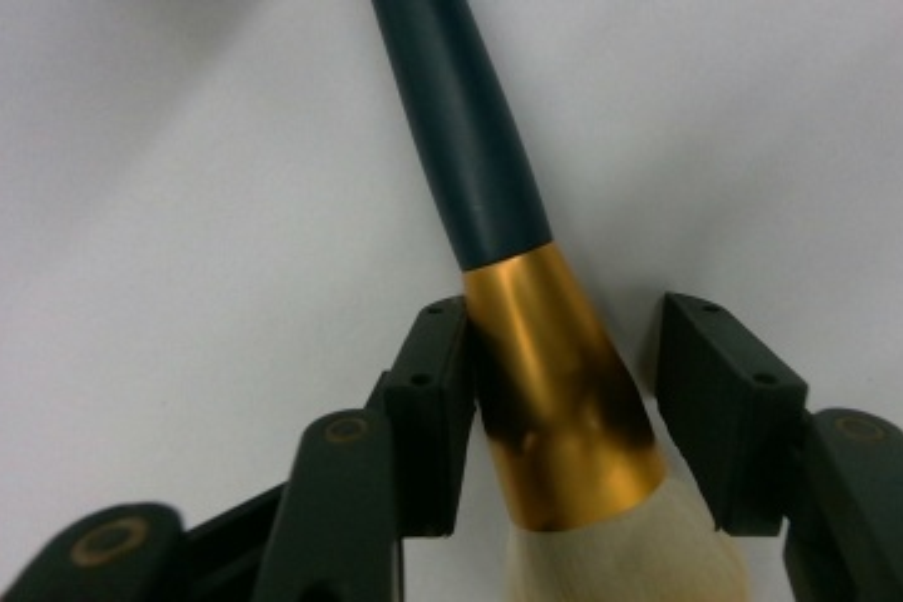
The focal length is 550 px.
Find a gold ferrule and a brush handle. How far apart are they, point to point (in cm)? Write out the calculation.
Gold ferrule: pixel (565, 422), depth ≈ 7.9 cm
Brush handle: pixel (475, 159), depth ≈ 7.6 cm
Offset in the image plane ≈ 3.9 cm
Depth offset = 7.9 - 7.6 = 0.3 cm
Total distance = √(offset in the image plane² + depth offset²) = √(3.9² + 0.3²) = 3.9 cm
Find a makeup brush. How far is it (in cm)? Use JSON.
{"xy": [615, 538], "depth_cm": 8.0}
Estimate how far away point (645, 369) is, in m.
0.10
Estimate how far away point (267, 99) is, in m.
0.10
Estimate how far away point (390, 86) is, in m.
0.10
